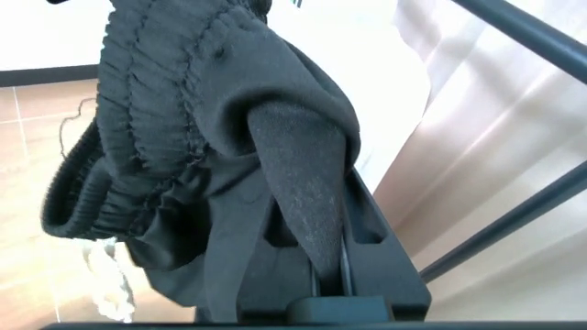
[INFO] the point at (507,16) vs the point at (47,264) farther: point at (47,264)
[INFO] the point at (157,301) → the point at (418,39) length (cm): 115
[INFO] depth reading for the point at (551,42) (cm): 27
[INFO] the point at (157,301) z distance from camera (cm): 107
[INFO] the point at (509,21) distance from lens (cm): 29
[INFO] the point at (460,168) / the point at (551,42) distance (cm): 33
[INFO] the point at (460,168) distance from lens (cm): 57
